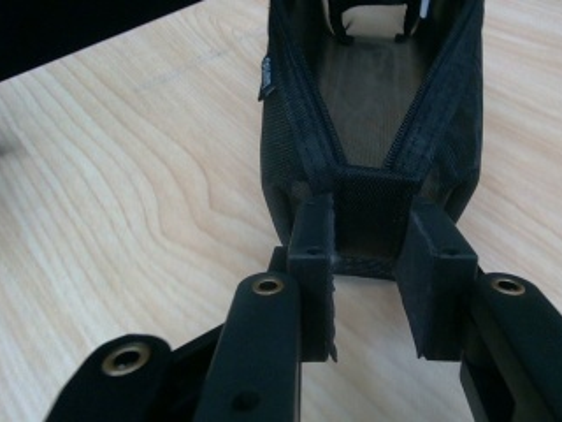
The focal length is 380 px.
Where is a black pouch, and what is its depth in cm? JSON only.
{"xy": [371, 92], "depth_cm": 23.0}
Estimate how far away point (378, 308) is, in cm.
15.0
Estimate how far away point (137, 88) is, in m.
0.249
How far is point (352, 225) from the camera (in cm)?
9.8
